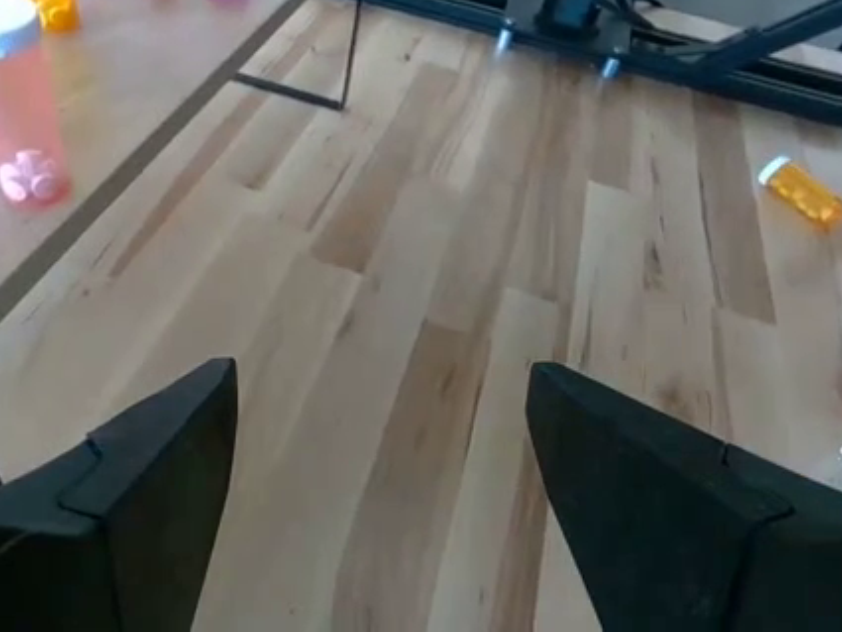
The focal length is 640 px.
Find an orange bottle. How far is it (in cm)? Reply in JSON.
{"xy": [783, 177], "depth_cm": 50.8}
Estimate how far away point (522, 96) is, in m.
0.576
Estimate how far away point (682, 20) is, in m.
0.708
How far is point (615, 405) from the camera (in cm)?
8.7
